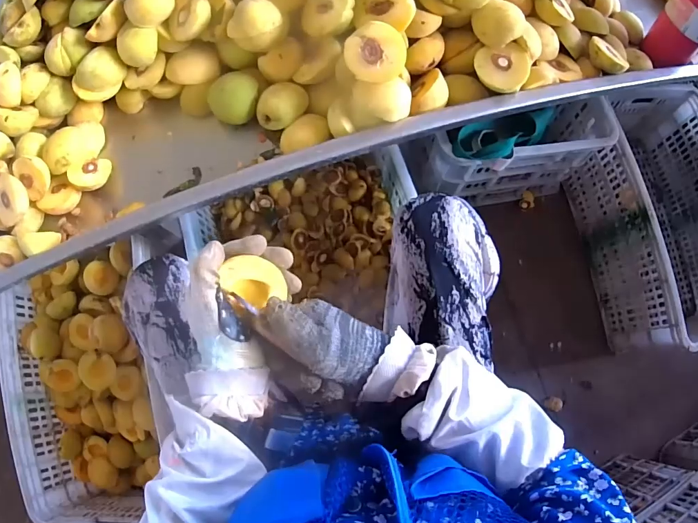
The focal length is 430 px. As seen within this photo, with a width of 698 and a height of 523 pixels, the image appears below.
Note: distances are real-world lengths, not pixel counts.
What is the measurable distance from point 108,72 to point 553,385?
96.7 cm

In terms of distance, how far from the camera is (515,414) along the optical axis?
32.7cm

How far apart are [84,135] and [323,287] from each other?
0.44 m

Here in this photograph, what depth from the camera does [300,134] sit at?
0.47m

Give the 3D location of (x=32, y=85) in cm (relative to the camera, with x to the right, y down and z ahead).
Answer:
(-42.6, -24.3, 42.0)

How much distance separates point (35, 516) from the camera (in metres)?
0.50

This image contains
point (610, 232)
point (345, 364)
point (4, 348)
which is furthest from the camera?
point (610, 232)

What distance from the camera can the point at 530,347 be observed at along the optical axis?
32.56 inches

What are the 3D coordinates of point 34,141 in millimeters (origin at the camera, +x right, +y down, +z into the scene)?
(-427, -168, 446)

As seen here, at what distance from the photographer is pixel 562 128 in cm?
78.3

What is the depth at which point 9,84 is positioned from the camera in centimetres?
38.5

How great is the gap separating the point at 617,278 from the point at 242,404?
824 mm

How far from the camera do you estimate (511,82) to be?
0.43 meters

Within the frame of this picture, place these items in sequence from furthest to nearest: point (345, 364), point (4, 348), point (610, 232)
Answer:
1. point (610, 232)
2. point (4, 348)
3. point (345, 364)

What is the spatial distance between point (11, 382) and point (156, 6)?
2.217 ft

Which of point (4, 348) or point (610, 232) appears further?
point (610, 232)

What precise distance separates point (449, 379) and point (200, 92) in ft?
1.45

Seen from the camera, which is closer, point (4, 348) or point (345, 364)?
point (345, 364)

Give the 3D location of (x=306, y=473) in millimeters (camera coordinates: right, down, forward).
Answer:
(-28, 150, 272)

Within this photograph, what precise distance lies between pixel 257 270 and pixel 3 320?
0.63 metres

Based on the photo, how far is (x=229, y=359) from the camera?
325 mm

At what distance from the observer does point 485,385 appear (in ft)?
1.12
